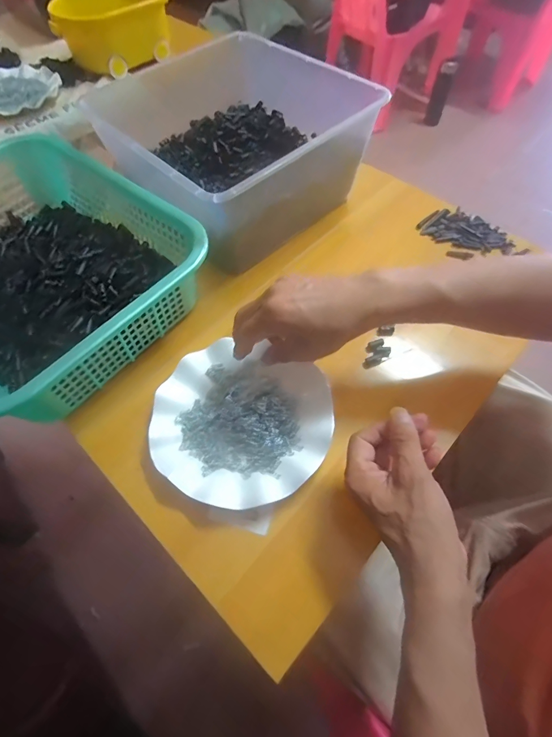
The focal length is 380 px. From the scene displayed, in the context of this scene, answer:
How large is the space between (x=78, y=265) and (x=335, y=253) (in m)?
0.369

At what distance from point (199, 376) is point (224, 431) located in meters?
0.072

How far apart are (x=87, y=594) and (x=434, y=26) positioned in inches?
82.74

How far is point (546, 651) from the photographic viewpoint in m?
0.299

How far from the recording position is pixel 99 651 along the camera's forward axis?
69.2cm

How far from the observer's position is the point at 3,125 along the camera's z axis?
0.713 m

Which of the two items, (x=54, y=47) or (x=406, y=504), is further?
(x=54, y=47)

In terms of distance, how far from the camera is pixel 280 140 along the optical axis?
605 millimetres

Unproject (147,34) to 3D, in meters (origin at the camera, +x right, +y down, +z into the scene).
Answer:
(-0.273, -0.711, 0.812)

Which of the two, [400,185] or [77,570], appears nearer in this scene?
[400,185]

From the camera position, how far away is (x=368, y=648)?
0.359 meters

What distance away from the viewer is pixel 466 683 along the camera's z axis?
24.5 cm

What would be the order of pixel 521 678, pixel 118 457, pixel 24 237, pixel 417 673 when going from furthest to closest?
pixel 24 237 > pixel 118 457 > pixel 521 678 > pixel 417 673

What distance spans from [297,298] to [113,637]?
76.6 centimetres

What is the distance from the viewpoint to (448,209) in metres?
0.566

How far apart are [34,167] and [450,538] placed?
2.231 feet

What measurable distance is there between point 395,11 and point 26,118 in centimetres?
148.8

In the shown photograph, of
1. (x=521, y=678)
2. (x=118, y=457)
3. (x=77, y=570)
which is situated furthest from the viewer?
(x=77, y=570)

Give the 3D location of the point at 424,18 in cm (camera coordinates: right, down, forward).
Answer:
(55.1, -129.8, 141.1)

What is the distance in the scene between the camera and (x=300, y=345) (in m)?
0.347

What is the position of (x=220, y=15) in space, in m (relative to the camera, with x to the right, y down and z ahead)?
(-0.234, -1.501, 1.616)

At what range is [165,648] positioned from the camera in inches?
29.40

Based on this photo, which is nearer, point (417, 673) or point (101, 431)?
point (417, 673)
